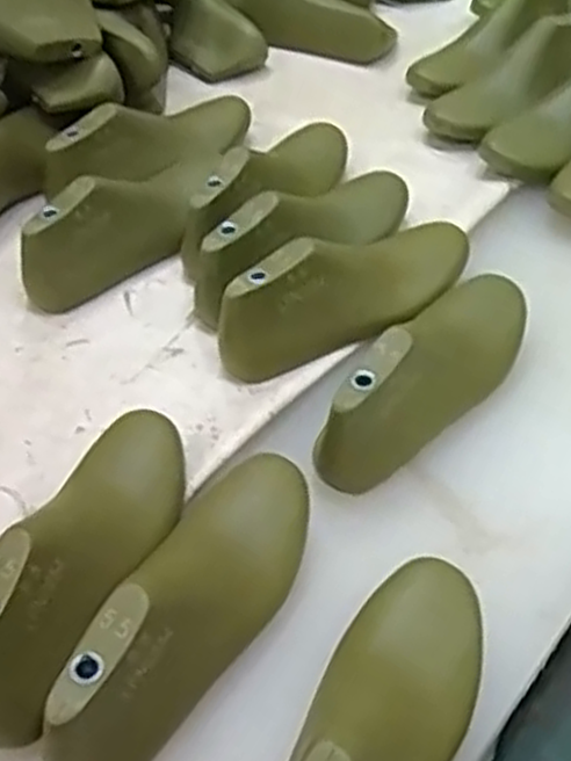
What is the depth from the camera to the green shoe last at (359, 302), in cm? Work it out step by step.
Edges: (218, 338), (466, 235)
Physical size parallel to the image plane ~ 20.9 cm
Size in the image = sqrt((466 - 218)**2 + (338 - 235)**2) = 269 px
Focal length ~ 930 px
Depth = focal length * physical size / size in the image = 930 * 20.9 / 269 = 72.3 cm
